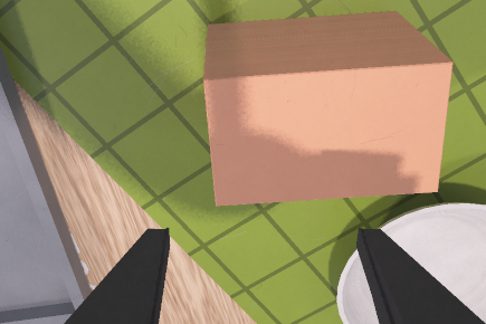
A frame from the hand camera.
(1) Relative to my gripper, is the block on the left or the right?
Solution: Right
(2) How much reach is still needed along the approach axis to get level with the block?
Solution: 2.2 inches
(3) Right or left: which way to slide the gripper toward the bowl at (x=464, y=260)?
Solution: Right
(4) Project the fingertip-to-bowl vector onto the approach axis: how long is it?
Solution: 4.7 inches
